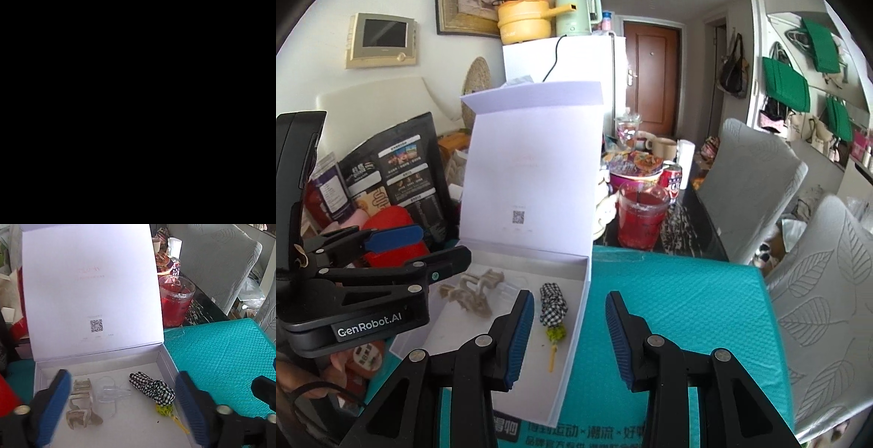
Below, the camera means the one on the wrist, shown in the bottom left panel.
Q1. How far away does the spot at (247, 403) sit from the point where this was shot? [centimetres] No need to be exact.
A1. 30 cm.

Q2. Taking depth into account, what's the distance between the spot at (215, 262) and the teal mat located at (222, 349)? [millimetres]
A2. 521 mm.

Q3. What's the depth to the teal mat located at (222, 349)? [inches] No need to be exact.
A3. 15 in.

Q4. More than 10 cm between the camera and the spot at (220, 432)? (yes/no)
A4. No.

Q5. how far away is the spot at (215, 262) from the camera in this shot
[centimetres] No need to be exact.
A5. 73 cm.

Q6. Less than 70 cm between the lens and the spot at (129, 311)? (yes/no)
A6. Yes.

